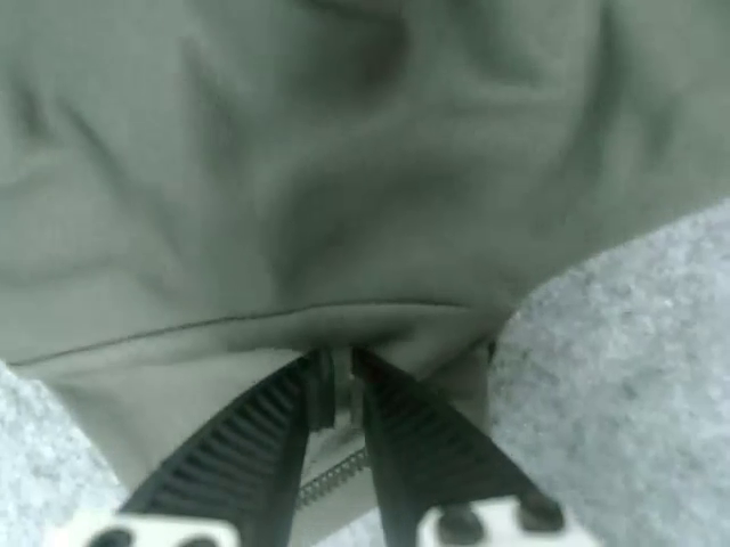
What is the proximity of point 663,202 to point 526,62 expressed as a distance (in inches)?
1.78

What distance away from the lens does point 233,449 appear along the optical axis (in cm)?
9.5

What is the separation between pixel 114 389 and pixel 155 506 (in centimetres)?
7.1

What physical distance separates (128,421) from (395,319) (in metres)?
0.080

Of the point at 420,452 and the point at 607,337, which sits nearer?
the point at 420,452

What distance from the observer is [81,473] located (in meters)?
0.158

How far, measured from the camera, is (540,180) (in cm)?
12.0

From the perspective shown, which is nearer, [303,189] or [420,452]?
[420,452]

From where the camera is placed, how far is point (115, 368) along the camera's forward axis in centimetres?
14.1

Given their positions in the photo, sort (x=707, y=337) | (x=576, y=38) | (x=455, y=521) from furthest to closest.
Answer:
(x=707, y=337), (x=576, y=38), (x=455, y=521)

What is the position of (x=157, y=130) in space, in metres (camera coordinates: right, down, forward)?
(-0.051, -0.036, 0.128)

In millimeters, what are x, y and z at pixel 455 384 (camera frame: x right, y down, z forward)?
(24, 28, 131)

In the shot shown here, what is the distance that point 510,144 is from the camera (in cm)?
12.0

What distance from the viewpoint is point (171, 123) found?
12.7cm

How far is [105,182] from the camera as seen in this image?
0.132m

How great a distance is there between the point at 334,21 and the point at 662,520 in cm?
15.8

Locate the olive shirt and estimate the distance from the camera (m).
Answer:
(343, 205), 0.128 m

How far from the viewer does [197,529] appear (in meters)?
0.074
